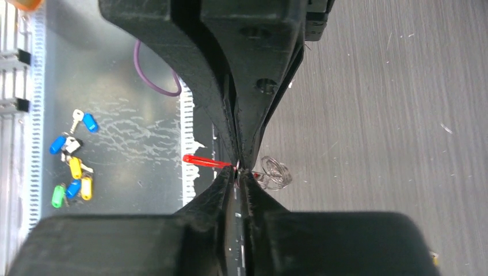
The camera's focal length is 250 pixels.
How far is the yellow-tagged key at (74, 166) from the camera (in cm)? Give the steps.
Real span ≈ 4.8 cm
Opposite edges: (74, 157), (76, 178)
Span in the image = √((76 − 74)² + (178 − 157)²) = 21 px
Distance from the camera = focal length × real span ÷ span in the image = 250 × 4.8 ÷ 21 = 57.1 cm
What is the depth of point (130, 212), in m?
0.520
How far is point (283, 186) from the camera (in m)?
0.482
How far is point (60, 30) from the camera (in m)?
0.585
